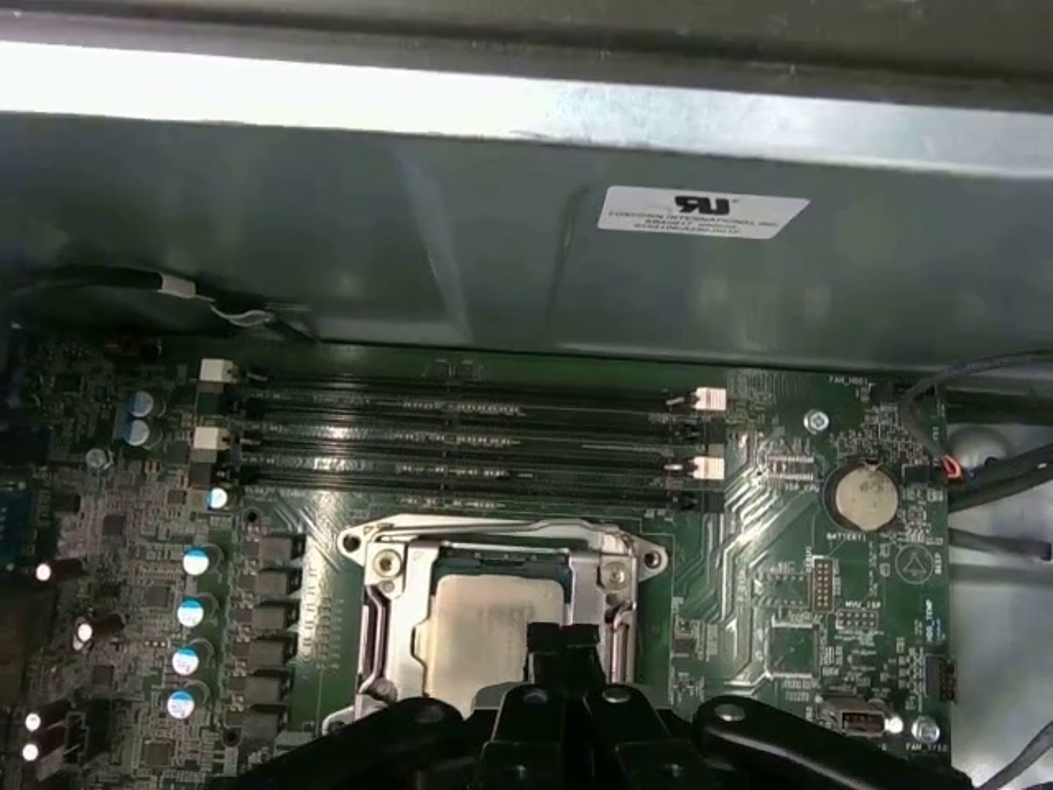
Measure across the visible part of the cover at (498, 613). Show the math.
Real size ≈ 8.2 cm
Endpoints: (362, 615), (635, 611)
Size in the image = √((635 - 362)² + (615 - 611)²) = 273 px
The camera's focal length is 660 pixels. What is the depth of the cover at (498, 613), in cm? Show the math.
Distance = focal length × real size / size in the image = 660 × 8.2 / 273 = 19.8 cm
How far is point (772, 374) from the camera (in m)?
0.213
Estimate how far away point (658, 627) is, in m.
0.202
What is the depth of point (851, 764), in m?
0.095
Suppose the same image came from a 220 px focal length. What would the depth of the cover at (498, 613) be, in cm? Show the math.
Distance = focal length × real size / size in the image = 220 × 8.2 / 273 = 6.6 cm
